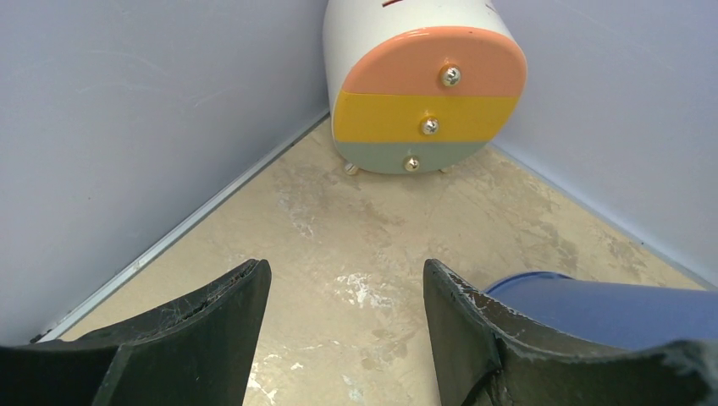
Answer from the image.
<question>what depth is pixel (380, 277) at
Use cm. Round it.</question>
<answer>Maybe 48 cm.</answer>
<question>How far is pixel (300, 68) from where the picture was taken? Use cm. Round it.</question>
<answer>About 53 cm.</answer>
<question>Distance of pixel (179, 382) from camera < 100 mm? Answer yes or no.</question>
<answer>Yes.</answer>
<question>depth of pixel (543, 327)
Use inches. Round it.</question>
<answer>It's 3 in away.</answer>
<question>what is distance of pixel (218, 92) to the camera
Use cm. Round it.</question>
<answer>Close to 43 cm.</answer>
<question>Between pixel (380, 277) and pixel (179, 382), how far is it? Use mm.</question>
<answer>Somewhere around 415 mm.</answer>
